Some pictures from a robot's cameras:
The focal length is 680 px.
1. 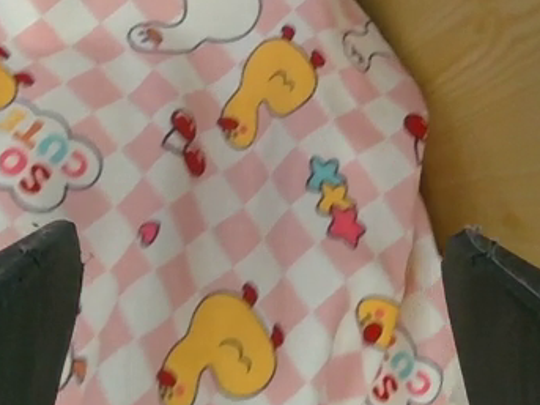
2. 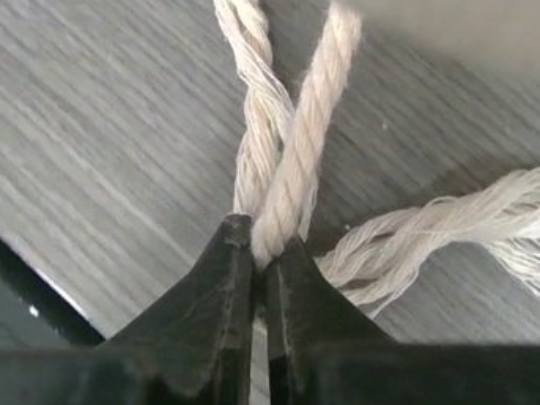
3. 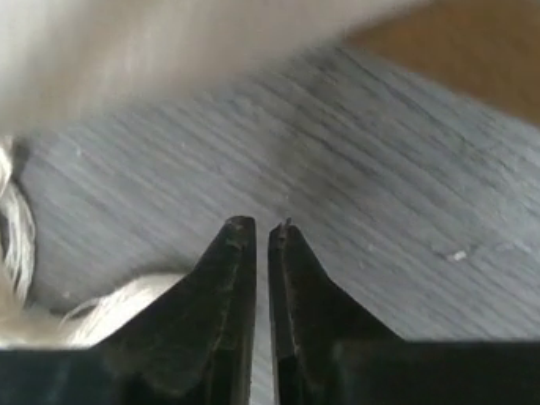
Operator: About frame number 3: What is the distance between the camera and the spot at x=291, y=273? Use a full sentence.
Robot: Relative to the camera, the spot at x=291, y=273 sits at a depth of 0.110 m.
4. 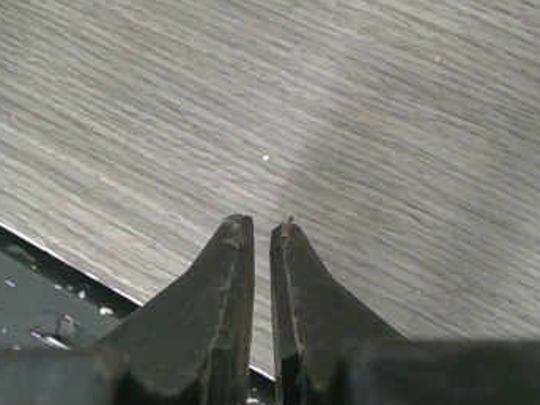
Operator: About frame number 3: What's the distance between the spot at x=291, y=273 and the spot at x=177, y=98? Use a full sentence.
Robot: In the real scene, the spot at x=291, y=273 and the spot at x=177, y=98 are separated by 0.066 m, point to point.
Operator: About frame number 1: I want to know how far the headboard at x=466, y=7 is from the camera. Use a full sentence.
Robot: Looking through the camera, the headboard at x=466, y=7 is about 0.232 m away.
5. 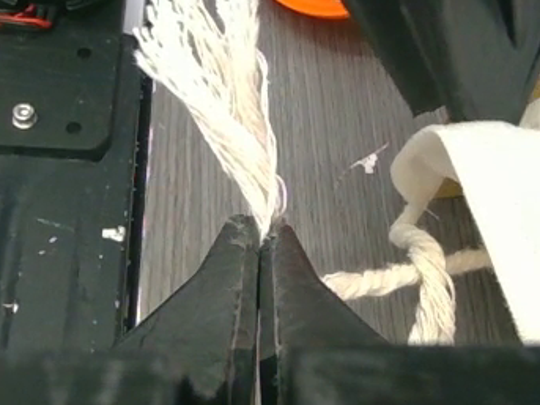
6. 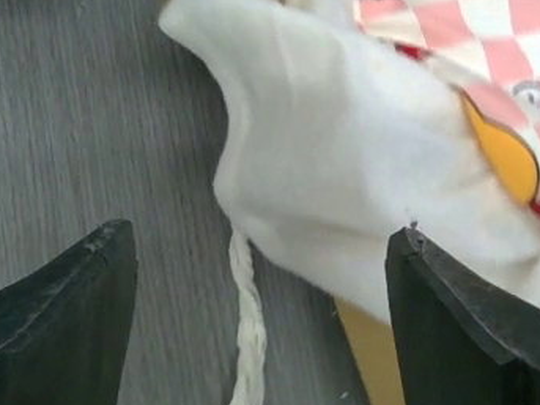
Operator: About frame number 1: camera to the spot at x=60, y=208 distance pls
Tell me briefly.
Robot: The spot at x=60, y=208 is at a depth of 0.238 m.
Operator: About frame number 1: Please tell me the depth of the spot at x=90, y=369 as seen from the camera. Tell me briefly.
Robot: The depth of the spot at x=90, y=369 is 0.222 m.
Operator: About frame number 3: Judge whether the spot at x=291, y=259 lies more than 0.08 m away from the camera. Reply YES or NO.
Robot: YES.
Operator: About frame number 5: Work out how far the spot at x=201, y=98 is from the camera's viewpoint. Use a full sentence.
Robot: The estimated depth of the spot at x=201, y=98 from the camera is 0.124 m.
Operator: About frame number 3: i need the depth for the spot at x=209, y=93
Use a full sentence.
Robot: The camera sees the spot at x=209, y=93 at a depth of 0.158 m.
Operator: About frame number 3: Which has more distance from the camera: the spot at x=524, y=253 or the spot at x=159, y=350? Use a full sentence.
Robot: Comparing the spot at x=524, y=253 and the spot at x=159, y=350, the more distant object is the spot at x=524, y=253.
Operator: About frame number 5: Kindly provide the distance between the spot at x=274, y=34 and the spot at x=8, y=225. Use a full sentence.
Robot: From the spot at x=274, y=34 to the spot at x=8, y=225 it is 0.157 m.
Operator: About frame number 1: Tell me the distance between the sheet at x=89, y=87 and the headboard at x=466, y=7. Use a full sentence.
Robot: Measured in 3D, the distance from the sheet at x=89, y=87 to the headboard at x=466, y=7 is 0.140 m.
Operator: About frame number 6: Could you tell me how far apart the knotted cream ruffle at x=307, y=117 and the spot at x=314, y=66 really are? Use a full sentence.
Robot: Measured point to point, the knotted cream ruffle at x=307, y=117 and the spot at x=314, y=66 are 0.013 m apart.
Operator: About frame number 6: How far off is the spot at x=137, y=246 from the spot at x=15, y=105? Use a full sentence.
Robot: The estimated distance from the spot at x=137, y=246 to the spot at x=15, y=105 is 0.072 m.
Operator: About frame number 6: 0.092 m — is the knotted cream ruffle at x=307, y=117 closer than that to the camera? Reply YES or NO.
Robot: NO.
